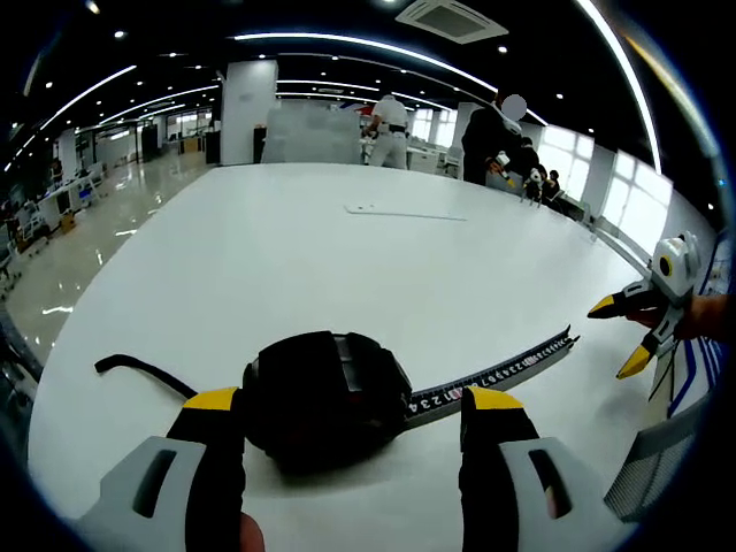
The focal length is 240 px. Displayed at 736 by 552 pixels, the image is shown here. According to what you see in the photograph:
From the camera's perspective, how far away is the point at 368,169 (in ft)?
3.078

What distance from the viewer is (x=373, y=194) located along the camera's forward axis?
23.87 inches

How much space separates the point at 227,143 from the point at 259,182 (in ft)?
13.280

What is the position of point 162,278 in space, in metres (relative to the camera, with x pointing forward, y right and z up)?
(0.231, -0.255, 0.002)

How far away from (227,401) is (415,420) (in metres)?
0.127

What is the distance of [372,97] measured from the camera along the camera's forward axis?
4.898 m

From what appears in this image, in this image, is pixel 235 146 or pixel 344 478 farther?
pixel 235 146

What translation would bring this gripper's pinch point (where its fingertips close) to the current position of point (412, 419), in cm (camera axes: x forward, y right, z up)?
(3.3, 3.1, -3.9)

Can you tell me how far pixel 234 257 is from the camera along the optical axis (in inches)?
11.49

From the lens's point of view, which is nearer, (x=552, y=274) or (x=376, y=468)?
(x=376, y=468)

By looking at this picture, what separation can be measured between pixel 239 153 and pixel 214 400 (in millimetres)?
4667

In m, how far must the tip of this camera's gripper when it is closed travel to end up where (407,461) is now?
0.067

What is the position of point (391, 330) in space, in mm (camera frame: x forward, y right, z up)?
(227, 27, -47)

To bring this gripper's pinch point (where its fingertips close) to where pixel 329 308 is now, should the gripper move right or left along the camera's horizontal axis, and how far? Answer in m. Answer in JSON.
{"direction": "left", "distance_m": 0.037}

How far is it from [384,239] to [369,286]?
13.7 cm

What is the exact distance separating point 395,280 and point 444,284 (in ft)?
0.223

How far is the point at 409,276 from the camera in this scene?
1.016ft

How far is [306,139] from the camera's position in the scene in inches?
37.01

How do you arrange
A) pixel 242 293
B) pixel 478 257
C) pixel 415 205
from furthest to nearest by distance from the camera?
pixel 415 205 → pixel 478 257 → pixel 242 293

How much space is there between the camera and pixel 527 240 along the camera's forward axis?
0.540m

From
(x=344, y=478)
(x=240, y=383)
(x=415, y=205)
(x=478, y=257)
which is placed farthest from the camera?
(x=415, y=205)

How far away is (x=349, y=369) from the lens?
0.303 ft

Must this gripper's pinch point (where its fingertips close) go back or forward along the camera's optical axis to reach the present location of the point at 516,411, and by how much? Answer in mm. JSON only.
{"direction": "back", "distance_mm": 40}

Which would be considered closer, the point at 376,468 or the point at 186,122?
the point at 376,468

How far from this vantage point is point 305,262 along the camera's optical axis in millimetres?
302

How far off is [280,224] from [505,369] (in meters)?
0.382

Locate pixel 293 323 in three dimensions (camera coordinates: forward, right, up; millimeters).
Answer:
(216, -64, -40)
